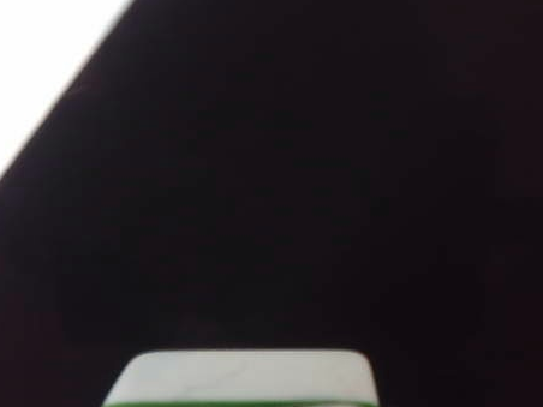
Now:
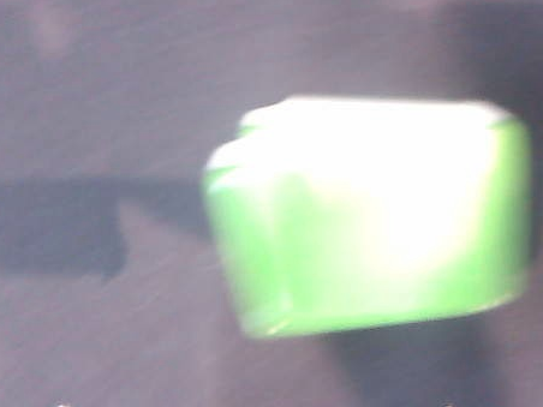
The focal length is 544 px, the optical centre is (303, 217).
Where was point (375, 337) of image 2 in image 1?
out of view
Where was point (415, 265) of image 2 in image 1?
out of view
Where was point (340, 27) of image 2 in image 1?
out of view
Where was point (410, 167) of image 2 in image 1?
out of view
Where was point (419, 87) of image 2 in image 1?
out of view
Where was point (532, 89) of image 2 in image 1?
out of view
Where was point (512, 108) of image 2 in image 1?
out of view
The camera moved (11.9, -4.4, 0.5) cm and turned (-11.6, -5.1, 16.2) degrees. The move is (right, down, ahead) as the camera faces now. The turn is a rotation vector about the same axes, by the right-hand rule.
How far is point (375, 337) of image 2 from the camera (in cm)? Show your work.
In image 1: out of view, so can't triangulate
Depth ~ 15.0 cm
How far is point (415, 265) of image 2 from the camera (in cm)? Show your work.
In image 1: out of view, so can't triangulate
Depth ~ 9.1 cm
